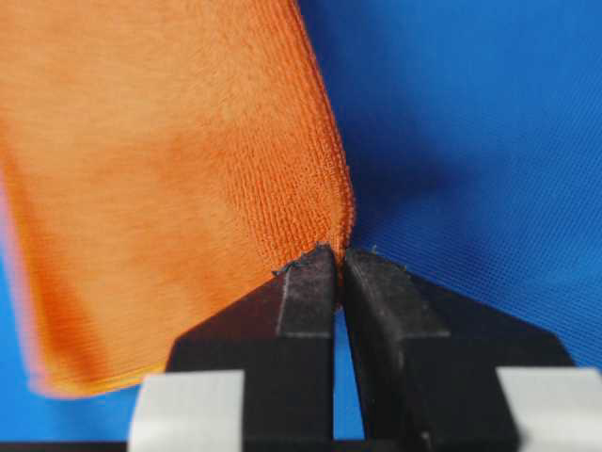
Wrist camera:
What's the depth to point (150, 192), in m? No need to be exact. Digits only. 0.22
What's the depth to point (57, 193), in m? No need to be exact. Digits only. 0.22
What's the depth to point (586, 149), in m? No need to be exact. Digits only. 0.21
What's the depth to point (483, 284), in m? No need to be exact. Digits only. 0.21
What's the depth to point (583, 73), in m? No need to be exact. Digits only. 0.21
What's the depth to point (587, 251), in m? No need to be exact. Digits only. 0.21
